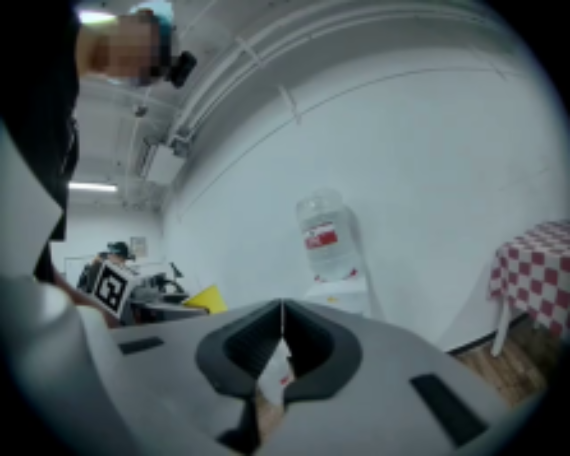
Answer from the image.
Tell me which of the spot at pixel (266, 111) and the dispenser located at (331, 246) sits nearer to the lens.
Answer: The dispenser located at (331, 246).
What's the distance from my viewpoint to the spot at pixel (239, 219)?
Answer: 115.5cm.
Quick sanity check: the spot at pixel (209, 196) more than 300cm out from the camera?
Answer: No.
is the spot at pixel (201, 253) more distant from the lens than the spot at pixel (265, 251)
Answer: Yes.
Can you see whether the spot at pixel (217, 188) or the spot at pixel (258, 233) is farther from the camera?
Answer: The spot at pixel (217, 188).
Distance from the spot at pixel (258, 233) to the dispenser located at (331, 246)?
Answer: 63.1cm.
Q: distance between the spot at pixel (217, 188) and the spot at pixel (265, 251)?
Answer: 89.9cm.
